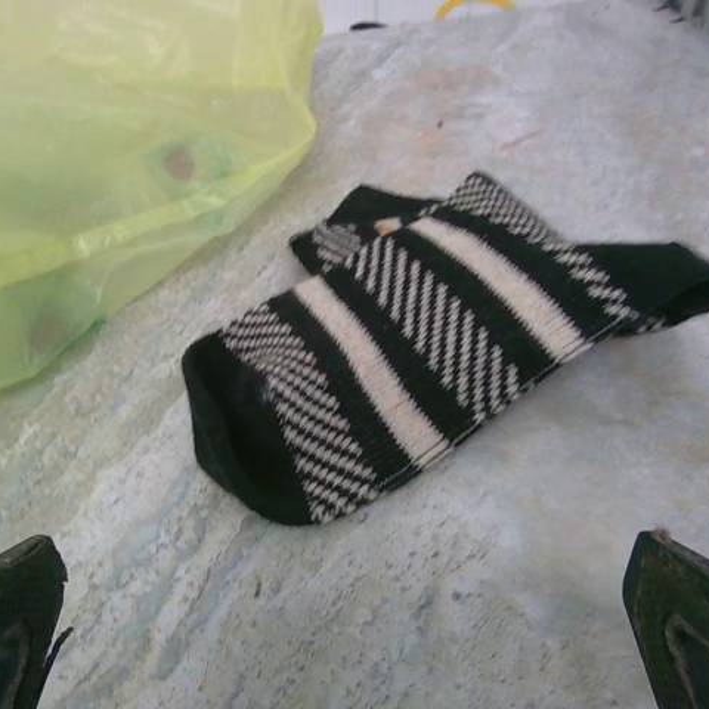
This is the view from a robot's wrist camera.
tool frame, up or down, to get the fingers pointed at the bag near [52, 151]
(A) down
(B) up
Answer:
B
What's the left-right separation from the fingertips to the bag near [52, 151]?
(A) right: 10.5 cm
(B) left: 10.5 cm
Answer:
B
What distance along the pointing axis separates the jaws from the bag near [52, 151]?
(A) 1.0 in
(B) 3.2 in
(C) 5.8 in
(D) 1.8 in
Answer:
C
